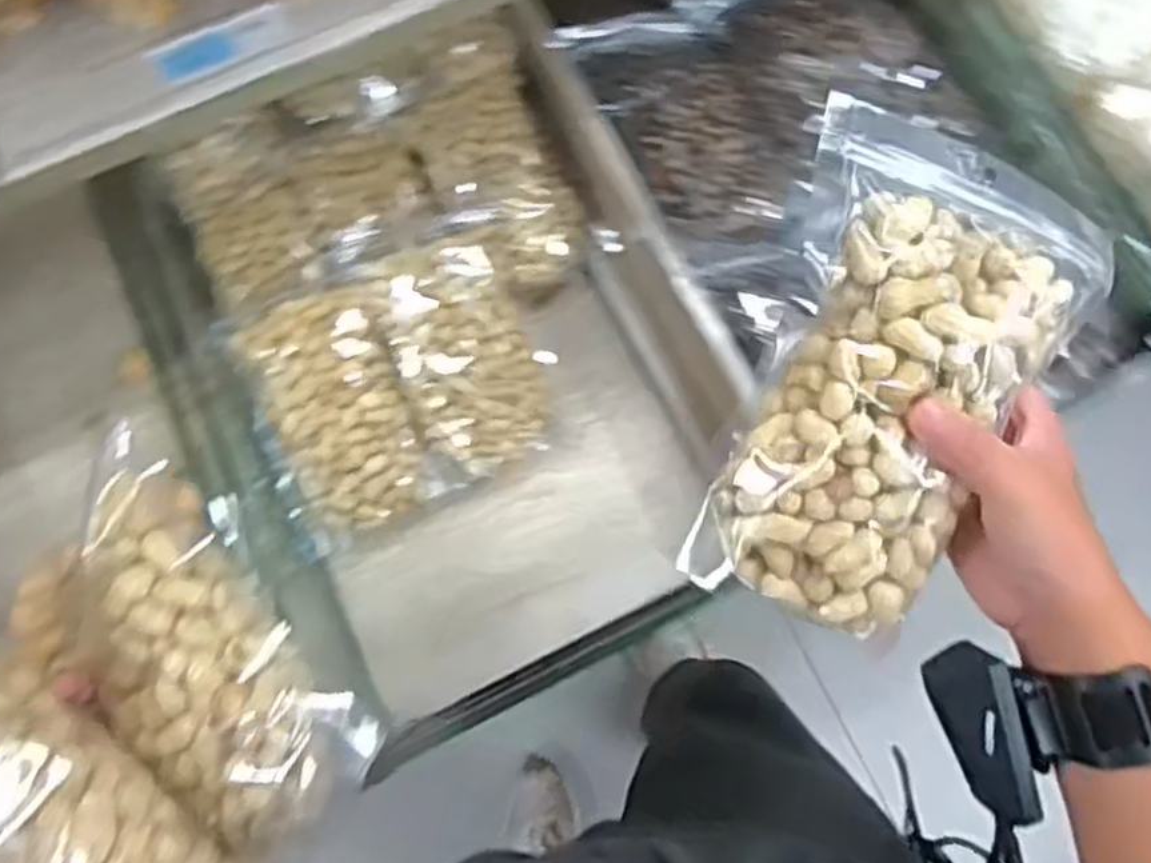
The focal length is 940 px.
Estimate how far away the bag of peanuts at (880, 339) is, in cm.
41.3
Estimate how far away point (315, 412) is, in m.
0.740
